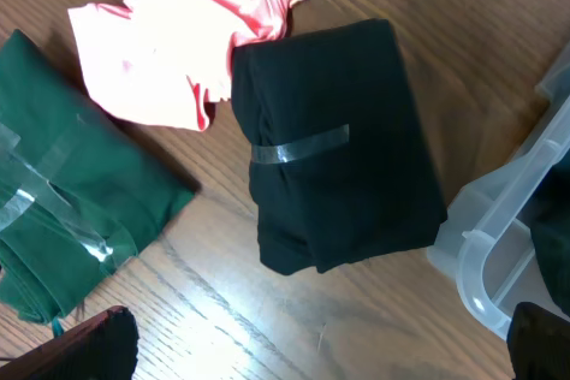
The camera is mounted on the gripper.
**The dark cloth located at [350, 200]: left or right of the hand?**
Right

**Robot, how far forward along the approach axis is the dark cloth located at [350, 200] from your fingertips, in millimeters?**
168 millimeters

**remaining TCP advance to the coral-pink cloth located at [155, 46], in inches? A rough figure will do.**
9 inches

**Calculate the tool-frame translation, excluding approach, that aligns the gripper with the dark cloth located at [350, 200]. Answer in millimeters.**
25 millimeters right, 55 millimeters down

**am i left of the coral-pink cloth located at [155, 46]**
No

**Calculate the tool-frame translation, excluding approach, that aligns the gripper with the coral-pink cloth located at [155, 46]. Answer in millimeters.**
120 millimeters left, 39 millimeters up

